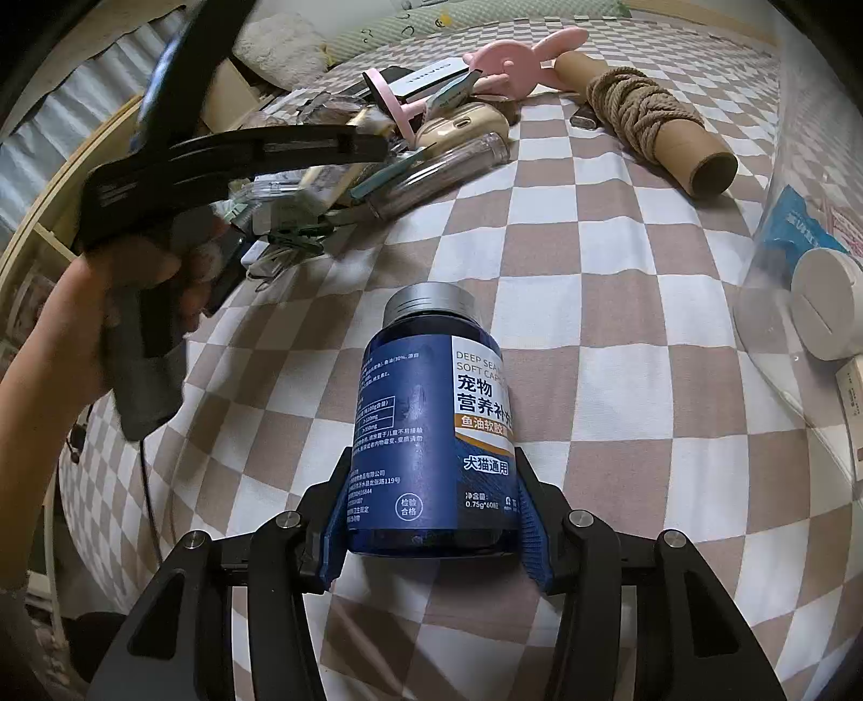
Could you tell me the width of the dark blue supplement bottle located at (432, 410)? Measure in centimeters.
Approximately 4.7 cm.

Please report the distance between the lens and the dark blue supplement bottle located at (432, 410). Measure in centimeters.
8.8 cm from the camera.

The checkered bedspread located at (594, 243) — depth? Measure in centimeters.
I'd estimate 14.1 cm.

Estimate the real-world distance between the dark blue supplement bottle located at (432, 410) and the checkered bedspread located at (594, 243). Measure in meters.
Around 0.119 m.

